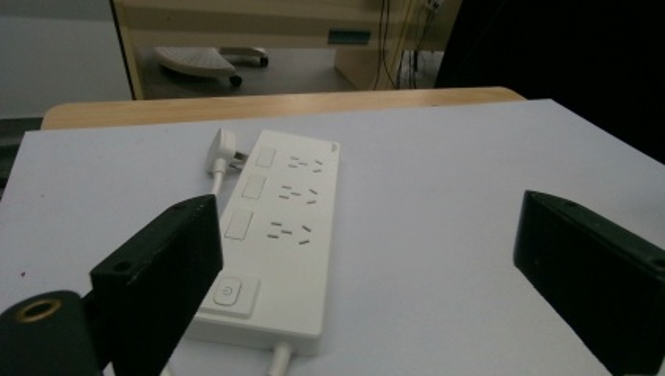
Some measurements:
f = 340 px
1. Looking at this photo, what's the depth of point (342,190)?
34.4 cm.
2. Tell me how far into the scene the power strip at pixel (275,227) sits, measured from the camera.
25.8 cm.
3. Where in the image can you see the plug?
(218,154)
